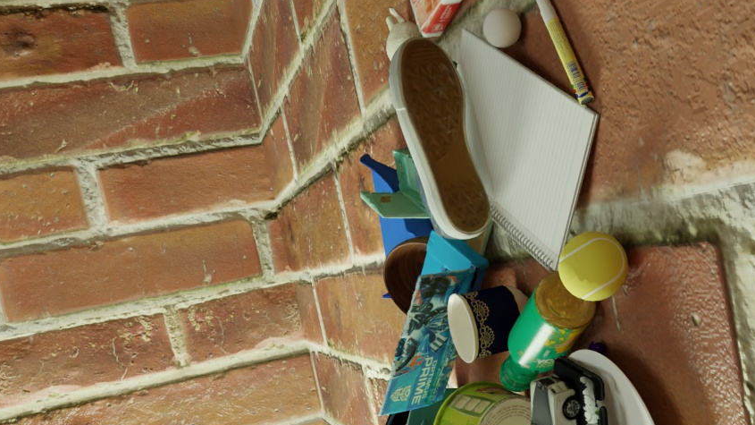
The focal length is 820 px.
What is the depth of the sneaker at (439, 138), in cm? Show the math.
Opposite edges: (414, 38), (463, 239)
Physical span parallel to the image plane ≈ 23.8 cm
Span in the image = sqrt((463 - 414)^2 + (239 - 38)^2) = 207 px
Distance = focal length * physical span / span in the image = 820 * 23.8 / 207 = 94.3 cm
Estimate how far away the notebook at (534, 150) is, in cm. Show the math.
Opposite edges: (463, 31), (554, 269)
Physical span parallel to the image plane ≈ 27.8 cm
Span in the image = sqrt((554 - 463)^2 + (269 - 31)^2) = 255 px
Distance = focal length * physical span / span in the image = 820 * 27.8 / 255 = 89.4 cm
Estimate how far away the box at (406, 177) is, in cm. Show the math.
Opposite edges: (360, 193), (421, 192)
Physical span parallel to the image plane ≈ 8.5 cm
Span in the image = sqrt((421 - 360)^2 + (193 - 192)^2) = 61 px
Distance = focal length * physical span / span in the image = 820 * 8.5 / 61 = 114.3 cm
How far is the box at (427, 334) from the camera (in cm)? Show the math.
Opposite edges: (461, 240), (407, 411)
Physical span parallel to the image plane ≈ 23.7 cm
Span in the image = sqrt((461 - 407)^2 + (411 - 240)^2) = 179 px
Distance = focal length * physical span / span in the image = 820 * 23.7 / 179 = 108.6 cm
